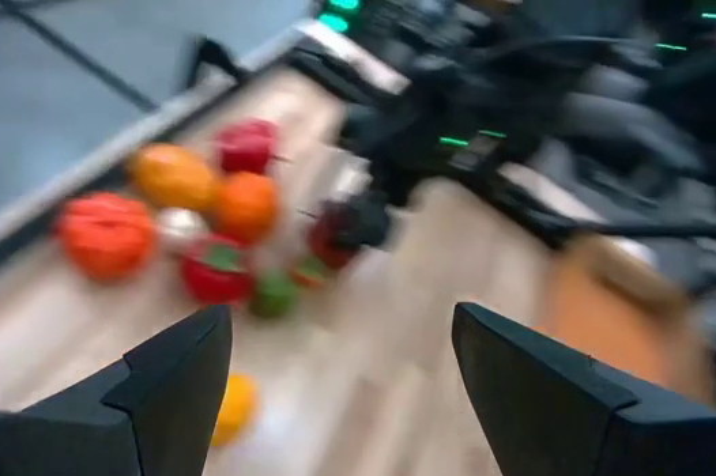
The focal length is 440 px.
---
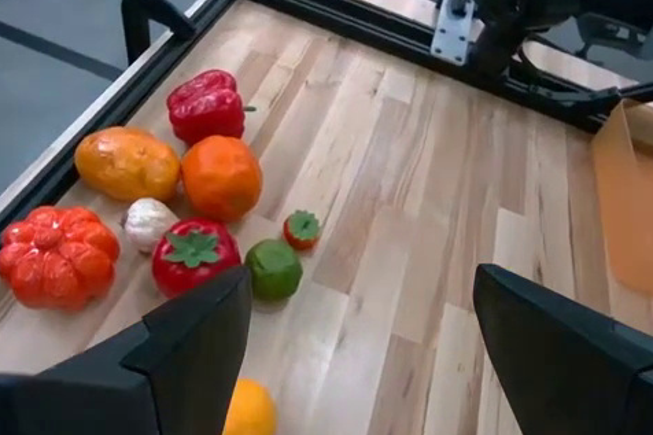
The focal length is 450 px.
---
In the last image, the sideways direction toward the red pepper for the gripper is left.
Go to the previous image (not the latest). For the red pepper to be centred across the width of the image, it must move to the right.
